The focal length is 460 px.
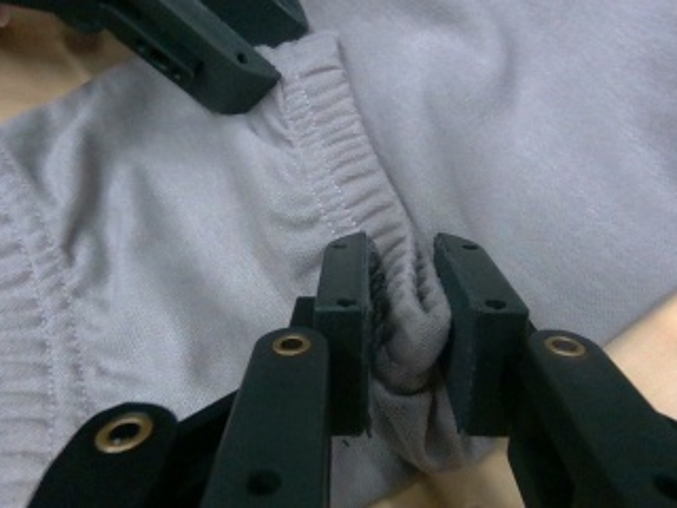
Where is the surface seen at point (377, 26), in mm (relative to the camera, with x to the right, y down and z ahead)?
(13, -78, 156)

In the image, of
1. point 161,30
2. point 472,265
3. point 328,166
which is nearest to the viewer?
point 472,265

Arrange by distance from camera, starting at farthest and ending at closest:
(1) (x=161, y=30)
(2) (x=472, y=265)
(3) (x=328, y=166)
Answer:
1. (1) (x=161, y=30)
2. (3) (x=328, y=166)
3. (2) (x=472, y=265)

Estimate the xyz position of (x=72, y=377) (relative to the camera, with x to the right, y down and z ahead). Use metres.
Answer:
(-0.055, 0.026, 0.097)

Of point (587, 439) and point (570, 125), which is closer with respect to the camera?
point (587, 439)

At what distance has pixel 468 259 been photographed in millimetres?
87

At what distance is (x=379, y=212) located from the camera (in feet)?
0.33

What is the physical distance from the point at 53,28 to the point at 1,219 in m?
0.10

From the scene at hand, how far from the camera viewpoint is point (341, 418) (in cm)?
7.5

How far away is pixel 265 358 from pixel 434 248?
47 mm

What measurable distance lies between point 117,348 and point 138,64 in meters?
0.10

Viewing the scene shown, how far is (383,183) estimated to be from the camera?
10.7 centimetres

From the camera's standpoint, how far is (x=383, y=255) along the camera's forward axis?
0.10 m

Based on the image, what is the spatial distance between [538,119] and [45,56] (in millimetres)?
172

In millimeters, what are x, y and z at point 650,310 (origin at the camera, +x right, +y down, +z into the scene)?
(66, 12, 95)

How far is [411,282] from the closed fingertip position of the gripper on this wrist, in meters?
0.02

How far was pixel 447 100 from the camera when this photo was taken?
0.416 feet

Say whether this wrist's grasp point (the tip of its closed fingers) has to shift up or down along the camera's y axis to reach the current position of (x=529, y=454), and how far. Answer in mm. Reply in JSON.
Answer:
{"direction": "down", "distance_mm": 23}

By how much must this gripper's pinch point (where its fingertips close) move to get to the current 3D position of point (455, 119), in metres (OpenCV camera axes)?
(0.019, -0.043, 0.011)

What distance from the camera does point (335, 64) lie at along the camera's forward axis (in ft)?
0.44

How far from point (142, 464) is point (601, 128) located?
0.418ft

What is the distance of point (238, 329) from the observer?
0.10 meters

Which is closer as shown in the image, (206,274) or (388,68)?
(206,274)

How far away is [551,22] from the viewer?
15.4cm

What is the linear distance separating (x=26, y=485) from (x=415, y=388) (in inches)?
2.95

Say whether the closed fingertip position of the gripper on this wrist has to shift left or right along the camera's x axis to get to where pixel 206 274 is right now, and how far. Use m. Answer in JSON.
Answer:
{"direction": "left", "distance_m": 0.042}

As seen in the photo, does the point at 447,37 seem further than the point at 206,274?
Yes
